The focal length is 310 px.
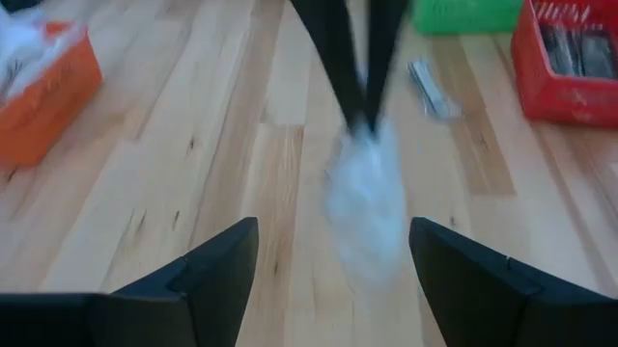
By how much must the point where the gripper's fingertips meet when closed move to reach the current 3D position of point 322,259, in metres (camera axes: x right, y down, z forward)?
(-0.002, 0.040, 0.114)

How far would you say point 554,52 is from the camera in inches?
12.55

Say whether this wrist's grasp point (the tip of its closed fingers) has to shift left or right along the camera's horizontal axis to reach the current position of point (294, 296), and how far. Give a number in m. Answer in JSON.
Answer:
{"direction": "left", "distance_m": 0.021}

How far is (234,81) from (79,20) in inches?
10.65

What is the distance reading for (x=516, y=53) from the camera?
0.34 metres

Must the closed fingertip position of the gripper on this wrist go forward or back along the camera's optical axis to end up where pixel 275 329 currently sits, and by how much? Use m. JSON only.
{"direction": "forward", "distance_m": 0.089}

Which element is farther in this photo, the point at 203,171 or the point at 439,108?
the point at 439,108

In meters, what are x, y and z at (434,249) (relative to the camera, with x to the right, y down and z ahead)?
(0.035, 0.021, 0.089)

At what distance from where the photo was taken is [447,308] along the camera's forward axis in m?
0.08

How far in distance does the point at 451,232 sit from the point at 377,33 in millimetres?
69

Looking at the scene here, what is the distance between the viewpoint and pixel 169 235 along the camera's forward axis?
0.24 m

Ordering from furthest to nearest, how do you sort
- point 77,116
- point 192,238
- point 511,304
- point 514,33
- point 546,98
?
1. point 514,33
2. point 77,116
3. point 546,98
4. point 192,238
5. point 511,304

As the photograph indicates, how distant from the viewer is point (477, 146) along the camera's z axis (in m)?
0.28

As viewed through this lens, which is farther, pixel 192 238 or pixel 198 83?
pixel 198 83

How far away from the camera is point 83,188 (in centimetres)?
26.4

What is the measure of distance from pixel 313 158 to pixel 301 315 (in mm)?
130

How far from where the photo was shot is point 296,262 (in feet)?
0.73

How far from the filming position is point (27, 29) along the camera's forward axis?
290 millimetres

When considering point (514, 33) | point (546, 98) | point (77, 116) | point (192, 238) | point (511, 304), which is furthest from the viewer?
point (514, 33)

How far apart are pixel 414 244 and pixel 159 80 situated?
0.34 meters

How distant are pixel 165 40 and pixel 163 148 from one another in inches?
7.31

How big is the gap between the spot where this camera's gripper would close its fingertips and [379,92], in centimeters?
5.2

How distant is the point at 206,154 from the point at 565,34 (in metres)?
0.40

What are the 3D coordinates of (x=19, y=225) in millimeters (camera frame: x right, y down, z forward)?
(-230, 38, 245)

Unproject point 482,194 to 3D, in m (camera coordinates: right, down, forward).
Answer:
(0.139, 0.014, 0.252)

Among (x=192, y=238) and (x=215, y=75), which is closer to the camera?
(x=192, y=238)

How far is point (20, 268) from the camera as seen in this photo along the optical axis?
224 millimetres
